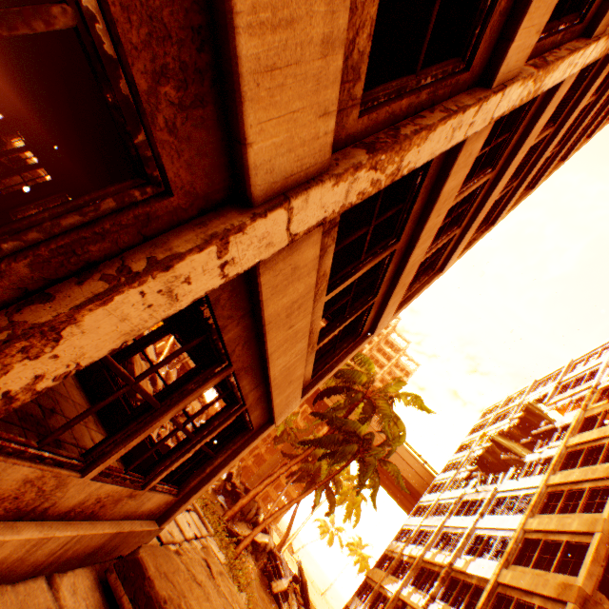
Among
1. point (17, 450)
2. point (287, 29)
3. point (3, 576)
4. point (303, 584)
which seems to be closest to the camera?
point (287, 29)

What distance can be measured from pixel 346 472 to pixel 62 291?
50327 mm

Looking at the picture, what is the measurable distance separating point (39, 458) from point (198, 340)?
1.35m

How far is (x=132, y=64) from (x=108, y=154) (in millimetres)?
5138

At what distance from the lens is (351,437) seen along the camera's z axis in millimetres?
15633

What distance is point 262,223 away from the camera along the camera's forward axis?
1865mm

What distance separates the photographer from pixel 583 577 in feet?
37.2

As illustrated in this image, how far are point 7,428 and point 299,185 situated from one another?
3675mm

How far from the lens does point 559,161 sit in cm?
1209

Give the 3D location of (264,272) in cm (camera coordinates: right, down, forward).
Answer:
(-31, -25, 234)

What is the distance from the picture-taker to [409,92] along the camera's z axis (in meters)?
2.48

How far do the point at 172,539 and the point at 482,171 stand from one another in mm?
9386

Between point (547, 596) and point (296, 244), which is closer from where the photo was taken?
point (296, 244)

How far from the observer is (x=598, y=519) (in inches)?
500

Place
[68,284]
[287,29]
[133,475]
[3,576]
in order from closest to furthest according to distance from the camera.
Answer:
[287,29] < [68,284] < [3,576] < [133,475]

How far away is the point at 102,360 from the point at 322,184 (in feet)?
6.21

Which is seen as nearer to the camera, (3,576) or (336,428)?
(3,576)

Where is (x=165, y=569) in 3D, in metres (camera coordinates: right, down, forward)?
(-1.73, 3.28, 3.77)

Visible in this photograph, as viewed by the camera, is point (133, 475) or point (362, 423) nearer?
point (133, 475)

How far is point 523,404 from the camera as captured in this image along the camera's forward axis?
99.1ft

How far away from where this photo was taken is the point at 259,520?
61.9 feet

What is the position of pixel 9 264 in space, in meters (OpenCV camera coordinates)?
(-1.22, -0.17, 1.26)

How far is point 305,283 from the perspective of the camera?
2963 mm
